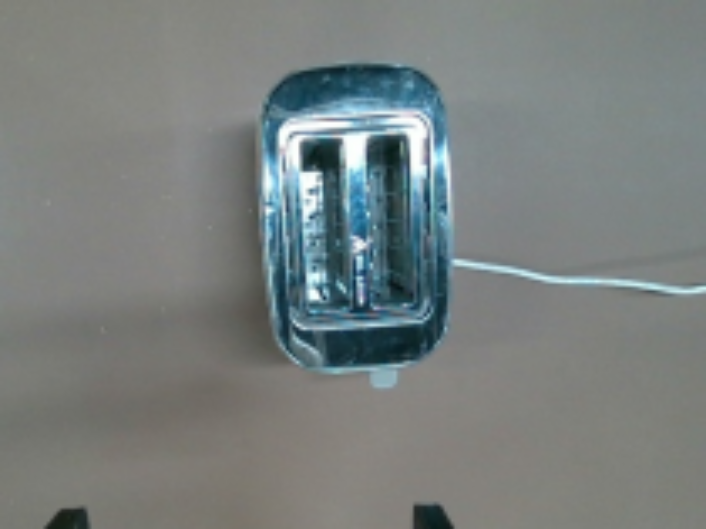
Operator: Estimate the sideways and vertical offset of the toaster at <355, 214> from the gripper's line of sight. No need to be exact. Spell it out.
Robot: Seven centimetres right and eleven centimetres up.
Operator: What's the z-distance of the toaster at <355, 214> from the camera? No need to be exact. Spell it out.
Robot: Forty-four centimetres.
